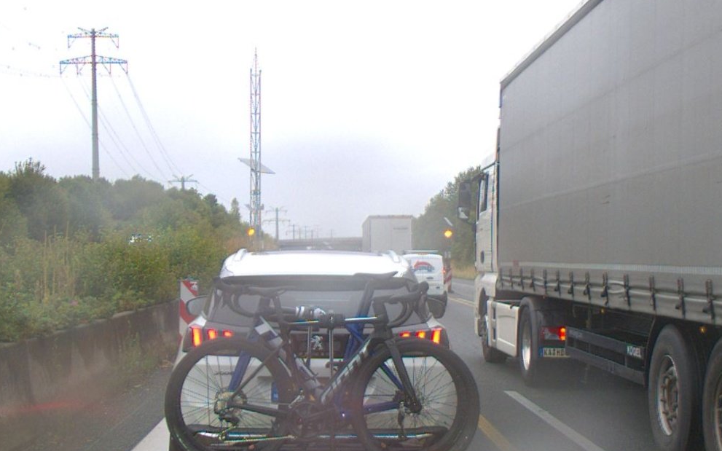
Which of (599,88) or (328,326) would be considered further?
(599,88)

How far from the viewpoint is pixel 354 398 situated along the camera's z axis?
652cm

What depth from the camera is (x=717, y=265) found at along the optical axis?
26.0 feet

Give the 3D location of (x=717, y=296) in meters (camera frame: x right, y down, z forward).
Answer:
(2.42, 0.46, 8.03)

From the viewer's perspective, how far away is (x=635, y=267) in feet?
32.6

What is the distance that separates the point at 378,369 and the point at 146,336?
428 inches

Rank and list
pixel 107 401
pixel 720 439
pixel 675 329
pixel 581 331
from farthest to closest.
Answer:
pixel 581 331, pixel 107 401, pixel 675 329, pixel 720 439

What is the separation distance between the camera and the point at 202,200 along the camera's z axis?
17767 mm

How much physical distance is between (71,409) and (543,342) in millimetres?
6130

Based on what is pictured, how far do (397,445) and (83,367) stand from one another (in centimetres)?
647

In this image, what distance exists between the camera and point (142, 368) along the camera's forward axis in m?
14.5

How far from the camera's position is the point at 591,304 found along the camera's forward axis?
490 inches

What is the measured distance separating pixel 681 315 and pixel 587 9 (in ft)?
13.3

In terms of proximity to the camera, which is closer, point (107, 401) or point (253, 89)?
point (107, 401)

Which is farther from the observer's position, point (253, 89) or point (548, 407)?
point (253, 89)

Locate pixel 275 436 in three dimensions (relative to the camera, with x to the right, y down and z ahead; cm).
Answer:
(-46, 107, 623)

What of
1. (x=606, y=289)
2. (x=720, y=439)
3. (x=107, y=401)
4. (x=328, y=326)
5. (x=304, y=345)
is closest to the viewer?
(x=328, y=326)

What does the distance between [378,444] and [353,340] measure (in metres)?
0.58

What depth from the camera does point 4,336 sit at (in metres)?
9.83

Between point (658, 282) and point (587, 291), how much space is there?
248 cm

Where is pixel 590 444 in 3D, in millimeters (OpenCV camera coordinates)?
(1939, 1765, 9912)

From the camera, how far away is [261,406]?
6.61m

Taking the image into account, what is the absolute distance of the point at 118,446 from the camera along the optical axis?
31.7 ft
